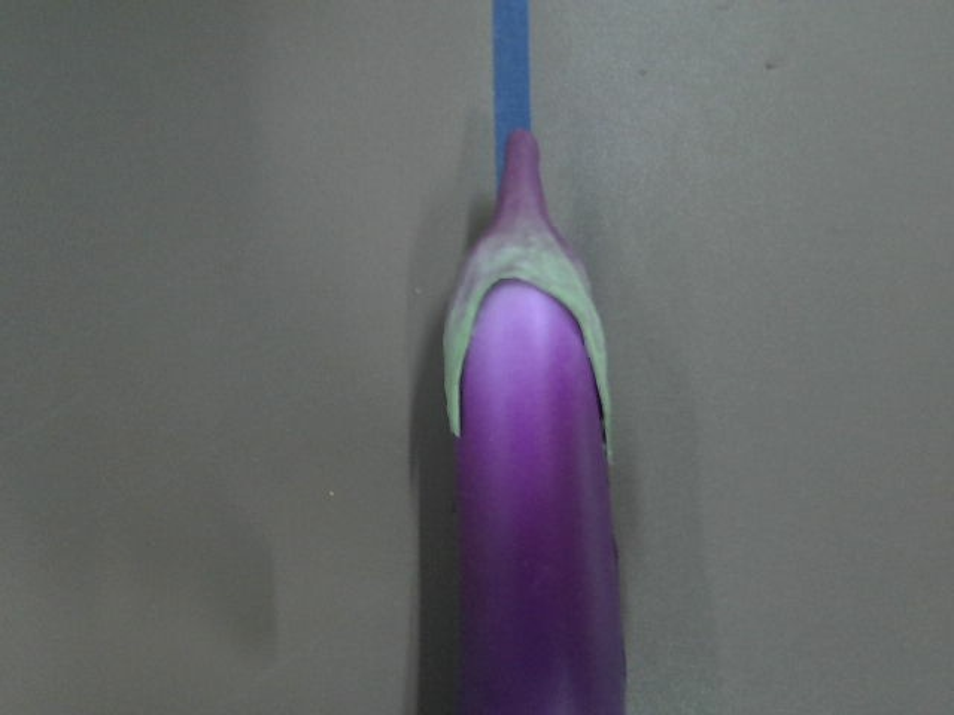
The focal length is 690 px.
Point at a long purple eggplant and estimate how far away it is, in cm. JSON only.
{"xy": [528, 398], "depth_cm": 15.2}
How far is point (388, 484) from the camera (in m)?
0.18
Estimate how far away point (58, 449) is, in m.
0.18
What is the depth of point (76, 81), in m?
0.18
